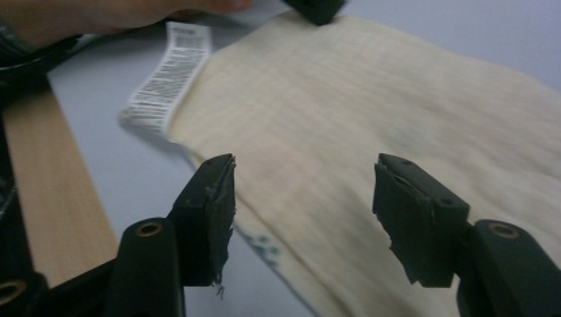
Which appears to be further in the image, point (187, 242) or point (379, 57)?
point (379, 57)

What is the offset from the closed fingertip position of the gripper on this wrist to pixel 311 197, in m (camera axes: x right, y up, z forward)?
(0.007, -0.013, 0.028)

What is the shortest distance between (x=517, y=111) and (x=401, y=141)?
63 mm

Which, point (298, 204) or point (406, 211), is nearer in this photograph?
point (406, 211)

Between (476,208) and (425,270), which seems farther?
(476,208)

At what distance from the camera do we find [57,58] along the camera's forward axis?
228 mm

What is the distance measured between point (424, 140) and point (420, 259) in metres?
0.091

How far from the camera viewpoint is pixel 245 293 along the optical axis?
0.402 ft

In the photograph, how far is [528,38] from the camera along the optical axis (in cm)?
17.5

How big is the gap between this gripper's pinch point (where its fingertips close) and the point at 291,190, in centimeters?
3.3

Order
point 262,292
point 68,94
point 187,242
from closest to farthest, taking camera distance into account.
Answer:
1. point 187,242
2. point 262,292
3. point 68,94

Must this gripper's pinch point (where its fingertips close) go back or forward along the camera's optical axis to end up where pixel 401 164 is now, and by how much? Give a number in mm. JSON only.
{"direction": "back", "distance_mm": 21}

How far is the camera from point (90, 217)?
16.5cm

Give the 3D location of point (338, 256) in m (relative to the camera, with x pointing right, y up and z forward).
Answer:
(0.025, -0.043, 0.124)

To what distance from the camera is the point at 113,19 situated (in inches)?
8.39

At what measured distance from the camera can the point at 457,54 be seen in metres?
0.177

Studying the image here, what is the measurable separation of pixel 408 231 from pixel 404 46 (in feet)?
0.496

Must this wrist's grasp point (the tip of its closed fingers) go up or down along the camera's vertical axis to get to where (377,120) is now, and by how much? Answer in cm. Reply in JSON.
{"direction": "up", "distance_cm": 2.7}

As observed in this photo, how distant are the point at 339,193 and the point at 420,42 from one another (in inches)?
4.82

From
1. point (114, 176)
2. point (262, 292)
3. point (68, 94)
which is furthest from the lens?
point (68, 94)

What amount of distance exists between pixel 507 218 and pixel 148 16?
25.6 centimetres

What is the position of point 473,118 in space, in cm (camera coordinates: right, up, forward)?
(10.2, 2.1, 15.1)

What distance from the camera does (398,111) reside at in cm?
16.1

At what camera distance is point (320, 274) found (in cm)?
12.1

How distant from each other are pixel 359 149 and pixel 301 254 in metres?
0.062

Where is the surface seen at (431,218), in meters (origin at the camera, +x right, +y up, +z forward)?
(0.037, -0.015, 0.069)

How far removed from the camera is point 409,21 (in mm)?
201
